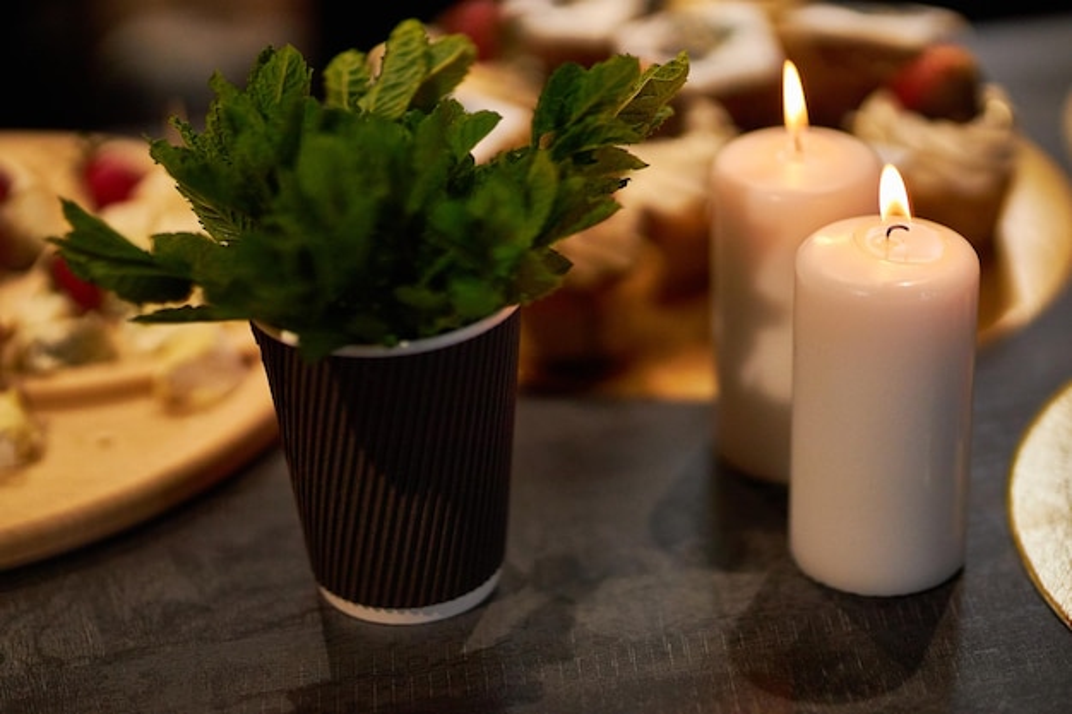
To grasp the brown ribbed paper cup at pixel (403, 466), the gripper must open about 8.6cm.
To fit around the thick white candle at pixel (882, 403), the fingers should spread 5.5cm.
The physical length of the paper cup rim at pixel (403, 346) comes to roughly 7.7cm.
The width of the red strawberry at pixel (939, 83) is 3.8cm.
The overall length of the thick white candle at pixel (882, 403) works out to 11.8cm.
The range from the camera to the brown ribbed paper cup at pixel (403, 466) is 64.0cm.
